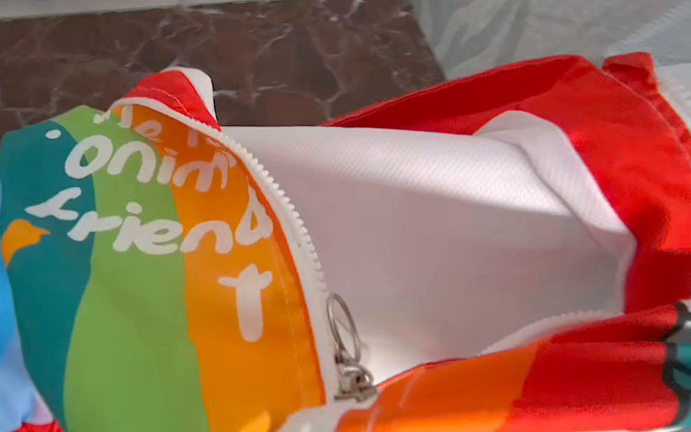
> Which is farther out, the spot at (665, 128) or the spot at (140, 50)?
spot at (140, 50)
> distance from camera to the spot at (553, 191)? Measure in centimeters. Just the number.
20.1
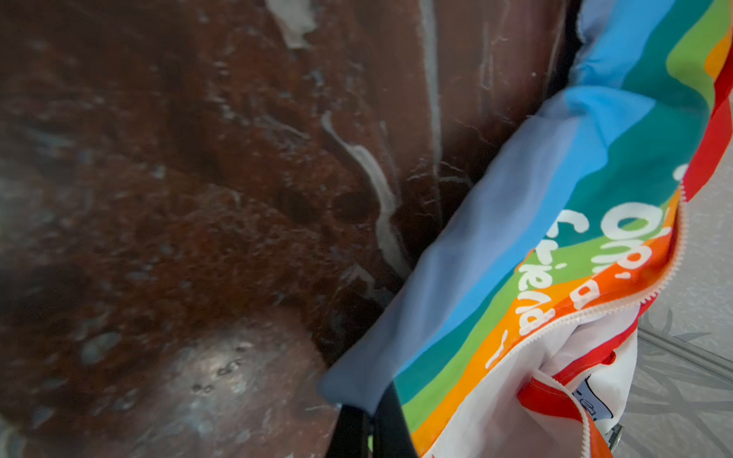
> Which is farther out, the spot at (394, 88) or the spot at (527, 4)?
spot at (527, 4)
> distance from camera to the spot at (535, 76)? Measure in centimeters. Just the number.
14.2
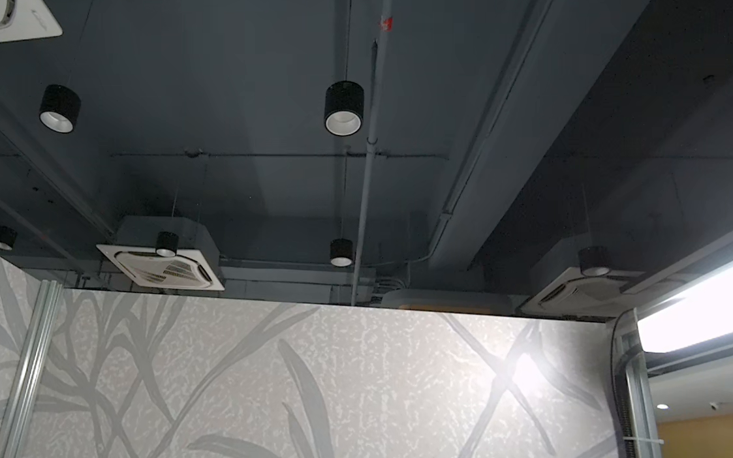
> Which is farther out, the spot at (585, 78) or the spot at (468, 431)?
spot at (585, 78)
> distance from camera to the spot at (720, 274)? Measure in centimeters. Just the number.
65.2
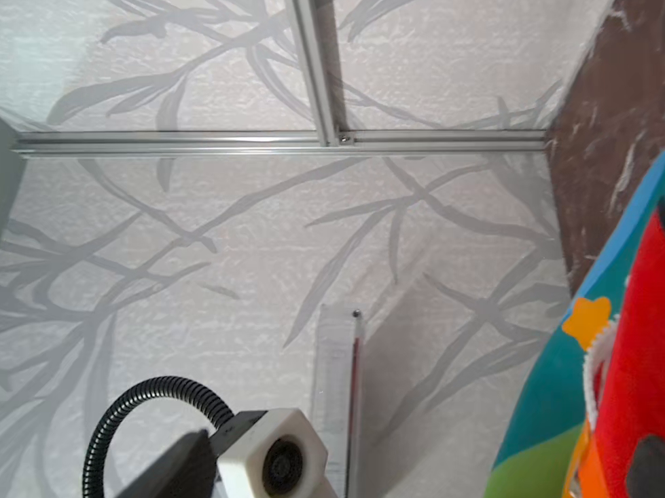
> distance from camera to the spot at (455, 210)? Measure in centimeters. Just the number.
79.6
